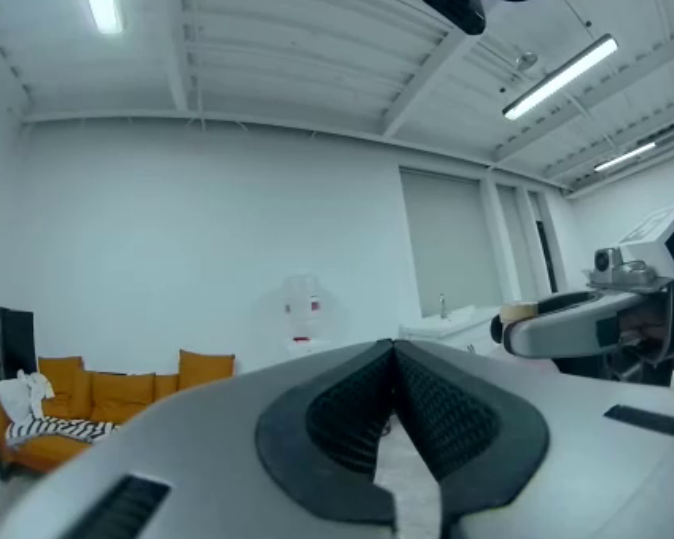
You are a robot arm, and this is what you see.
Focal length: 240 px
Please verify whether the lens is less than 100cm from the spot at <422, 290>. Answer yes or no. No
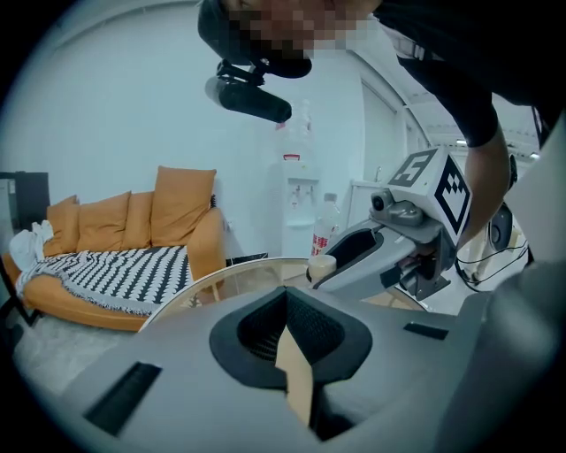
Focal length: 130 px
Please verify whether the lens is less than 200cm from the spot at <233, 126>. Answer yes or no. Yes
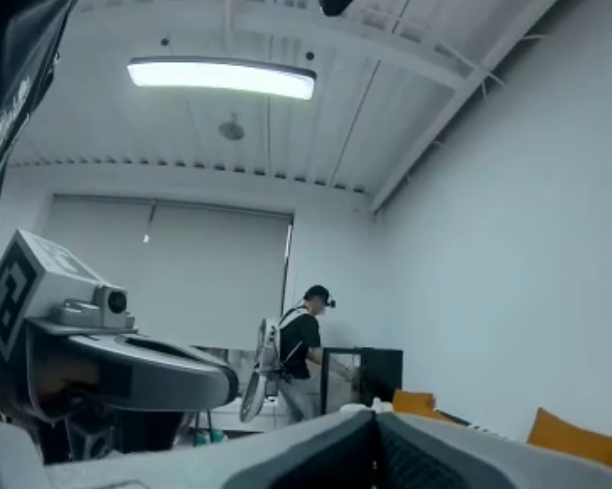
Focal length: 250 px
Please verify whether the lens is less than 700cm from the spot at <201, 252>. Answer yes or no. Yes
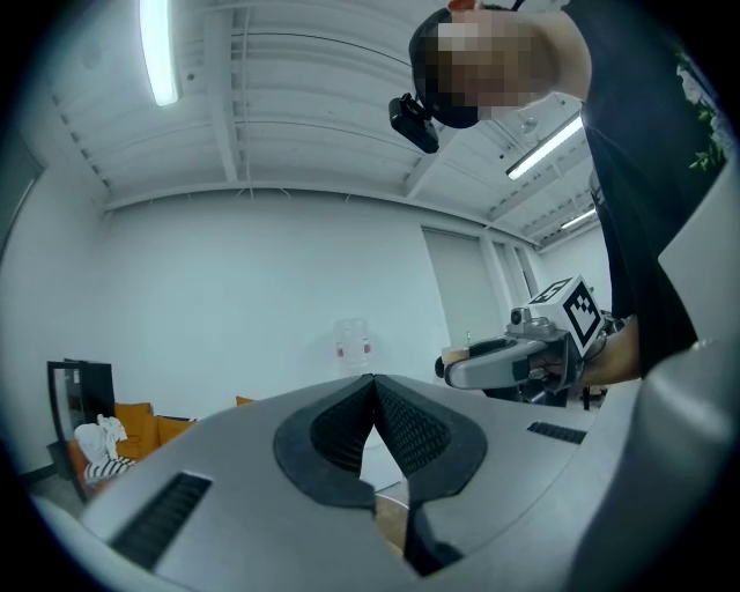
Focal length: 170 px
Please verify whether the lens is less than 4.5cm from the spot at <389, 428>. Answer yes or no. No
